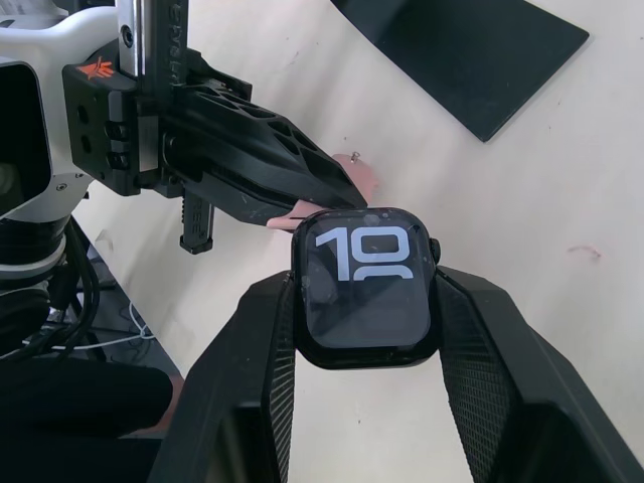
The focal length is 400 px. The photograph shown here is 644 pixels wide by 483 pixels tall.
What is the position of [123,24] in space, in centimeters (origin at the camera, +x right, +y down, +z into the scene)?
(-5.7, -6.2, 11.3)

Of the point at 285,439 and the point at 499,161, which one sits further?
the point at 499,161

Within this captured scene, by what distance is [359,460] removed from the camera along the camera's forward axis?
0.182 meters

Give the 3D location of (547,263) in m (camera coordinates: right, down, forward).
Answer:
(0.089, 0.009, 0.156)

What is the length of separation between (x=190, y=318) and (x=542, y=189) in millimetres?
234

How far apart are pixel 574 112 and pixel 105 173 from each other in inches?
7.03

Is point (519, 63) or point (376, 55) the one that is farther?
point (376, 55)

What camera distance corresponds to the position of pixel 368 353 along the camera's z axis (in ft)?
0.274

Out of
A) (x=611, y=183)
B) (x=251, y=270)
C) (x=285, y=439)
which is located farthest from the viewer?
(x=251, y=270)

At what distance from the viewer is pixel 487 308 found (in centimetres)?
7.2

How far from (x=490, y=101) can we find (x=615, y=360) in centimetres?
11.6

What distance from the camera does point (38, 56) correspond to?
4.52 inches

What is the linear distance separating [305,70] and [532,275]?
7.40 inches

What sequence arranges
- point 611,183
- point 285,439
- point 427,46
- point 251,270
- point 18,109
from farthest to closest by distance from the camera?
point 251,270, point 427,46, point 611,183, point 18,109, point 285,439

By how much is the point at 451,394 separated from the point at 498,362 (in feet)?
0.095

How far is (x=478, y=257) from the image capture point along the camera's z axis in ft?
0.564

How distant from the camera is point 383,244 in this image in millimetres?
96

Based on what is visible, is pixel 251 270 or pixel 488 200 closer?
pixel 488 200

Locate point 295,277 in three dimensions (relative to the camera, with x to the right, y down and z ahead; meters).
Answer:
(-0.006, 0.009, 0.095)

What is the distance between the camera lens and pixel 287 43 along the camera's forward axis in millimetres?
278

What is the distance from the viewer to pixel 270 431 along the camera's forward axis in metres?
0.060

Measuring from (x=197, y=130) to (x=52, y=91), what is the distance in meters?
0.045

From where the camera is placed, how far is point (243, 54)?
308 millimetres
